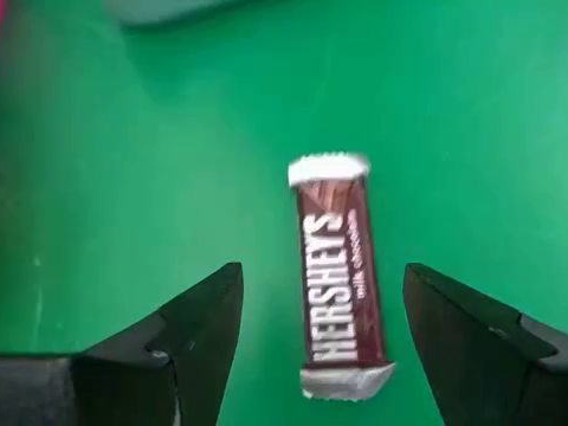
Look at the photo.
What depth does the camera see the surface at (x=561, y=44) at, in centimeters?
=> 16.8 centimeters
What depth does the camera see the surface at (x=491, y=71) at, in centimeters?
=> 16.7 centimeters
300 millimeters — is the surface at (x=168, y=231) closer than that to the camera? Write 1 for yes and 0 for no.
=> 1
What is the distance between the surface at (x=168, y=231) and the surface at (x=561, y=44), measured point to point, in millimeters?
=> 186 millimeters
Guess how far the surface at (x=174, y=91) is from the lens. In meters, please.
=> 0.181 meters
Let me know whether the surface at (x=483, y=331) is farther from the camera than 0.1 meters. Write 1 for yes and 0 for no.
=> 0
